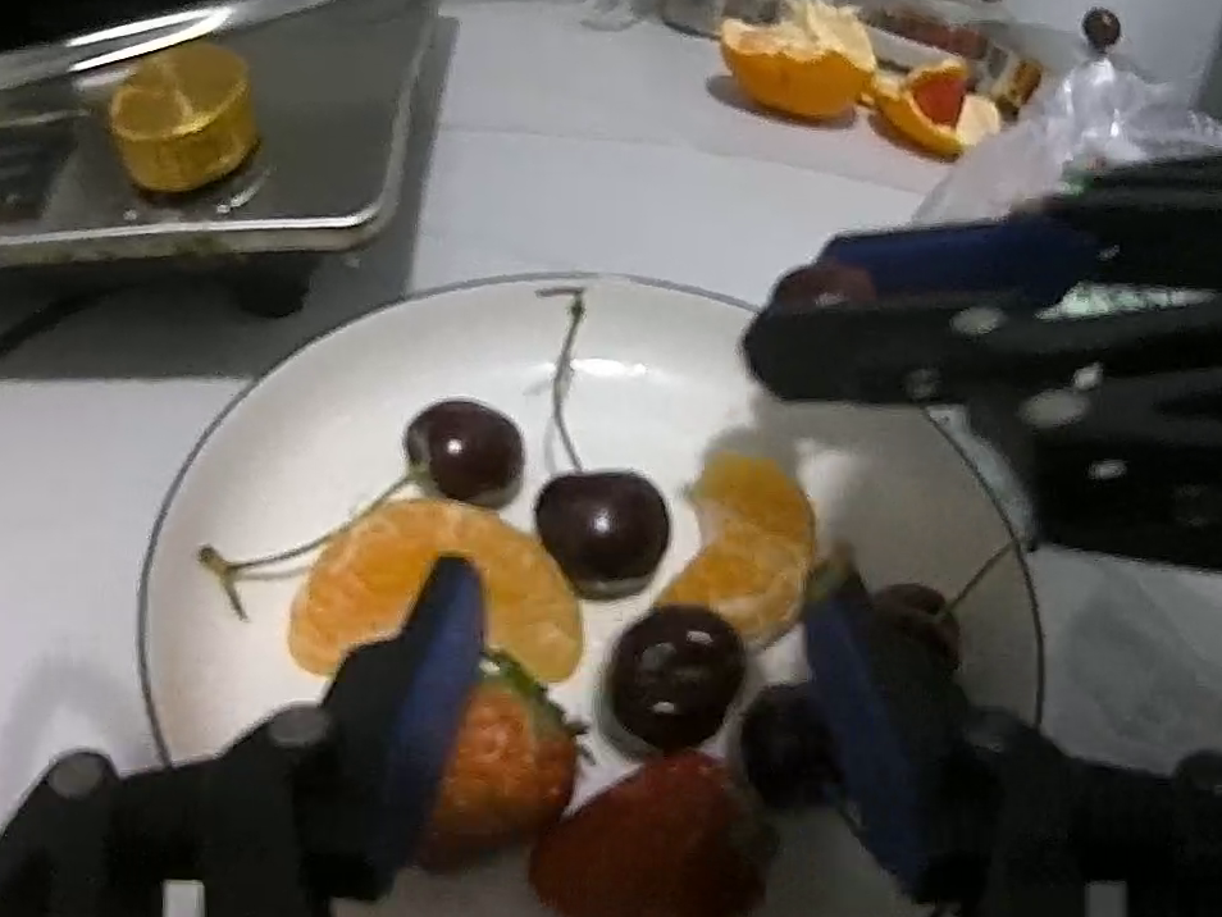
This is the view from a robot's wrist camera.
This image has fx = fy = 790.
In this photo, the way the dark cherry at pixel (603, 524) must go, left or right, to reach the white plate at pixel (311, 442) is left.
If the robot picked up the strawberry at pixel (660, 858), it would carry it to the white plate at pixel (311, 442) by moving it to the left in the frame.
the depth move for the strawberry at pixel (660, 858) to reach the dark cherry, relative to the camera, is farther
